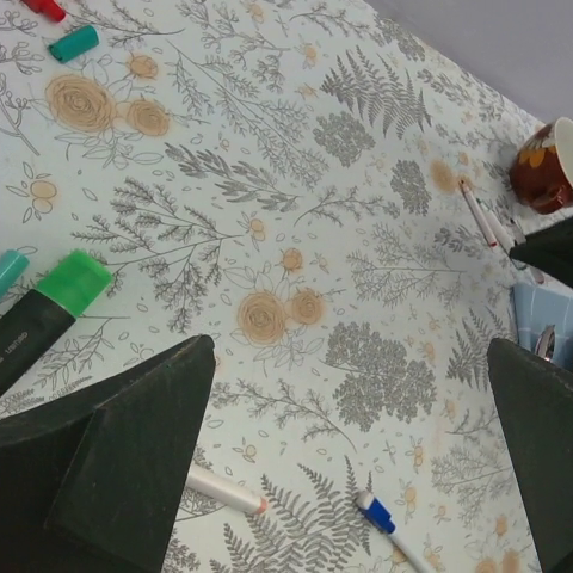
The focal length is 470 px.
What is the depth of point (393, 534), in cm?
37.1
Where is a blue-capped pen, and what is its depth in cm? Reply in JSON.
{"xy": [370, 506], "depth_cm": 35.6}
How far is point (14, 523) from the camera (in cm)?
6.4
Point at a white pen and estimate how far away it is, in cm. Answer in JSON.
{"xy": [219, 488], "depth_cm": 29.2}
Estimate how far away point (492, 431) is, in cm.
48.4
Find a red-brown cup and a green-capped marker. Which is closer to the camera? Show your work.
Red-brown cup: at (553, 172), depth ≈ 55.2 cm
Green-capped marker: at (47, 310), depth ≈ 24.5 cm
Depths: 24.5 < 55.2
Answer: green-capped marker
